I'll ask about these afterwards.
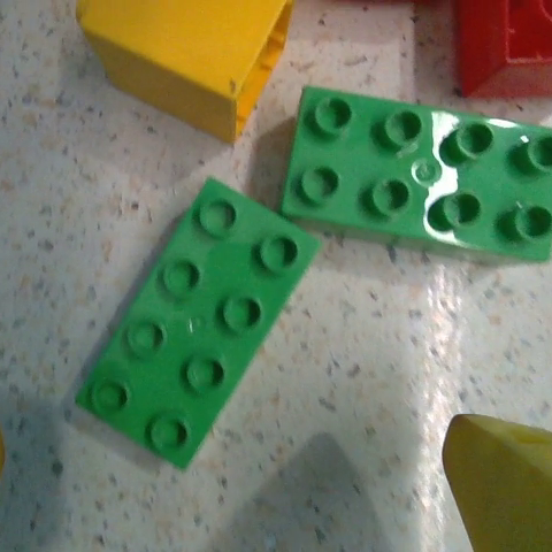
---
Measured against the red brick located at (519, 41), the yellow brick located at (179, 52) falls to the left in the image.
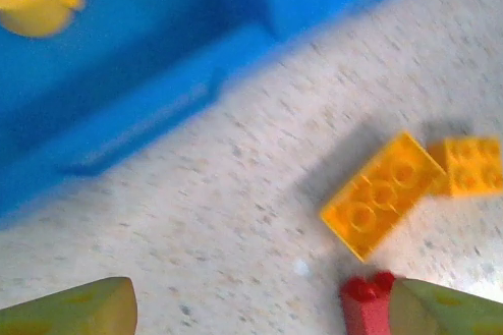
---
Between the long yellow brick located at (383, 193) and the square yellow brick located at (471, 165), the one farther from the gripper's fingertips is the square yellow brick.
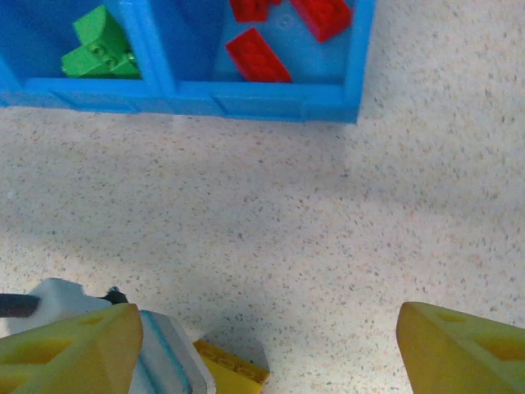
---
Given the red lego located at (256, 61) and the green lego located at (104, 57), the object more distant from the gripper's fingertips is the green lego.
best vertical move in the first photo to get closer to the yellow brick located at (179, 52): up
